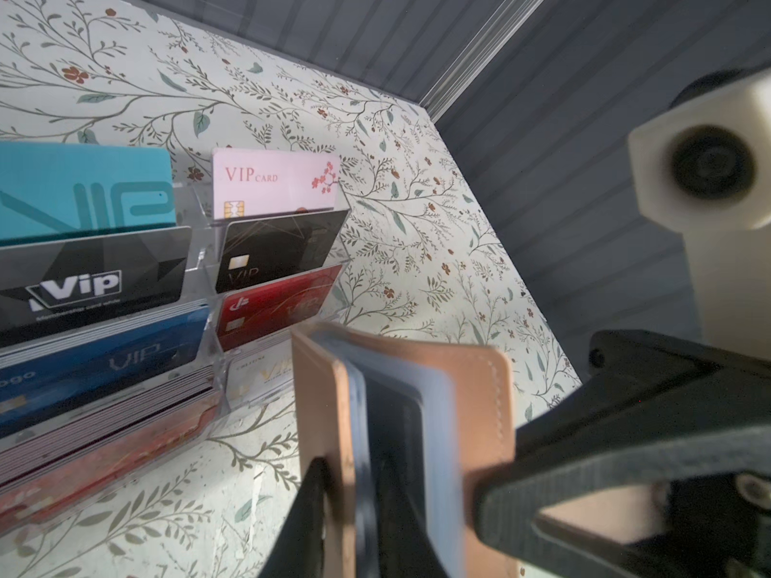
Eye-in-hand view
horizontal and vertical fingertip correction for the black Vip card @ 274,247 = left 4.3 centimeters and up 2.2 centimeters
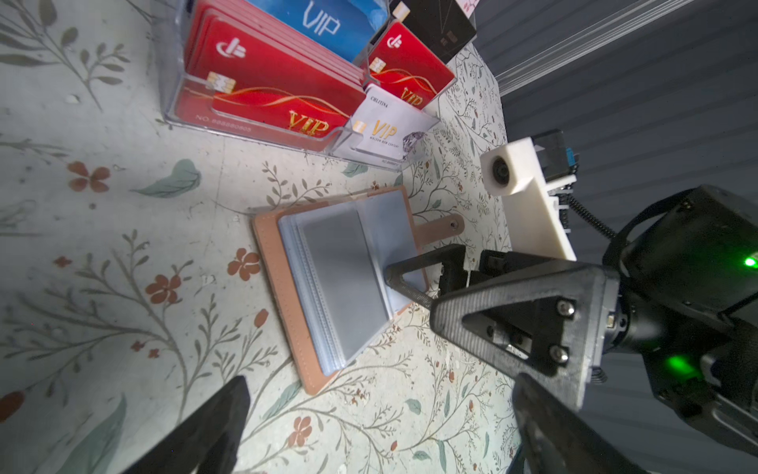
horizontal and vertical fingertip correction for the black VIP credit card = right 4.4 centimeters and up 13.3 centimeters
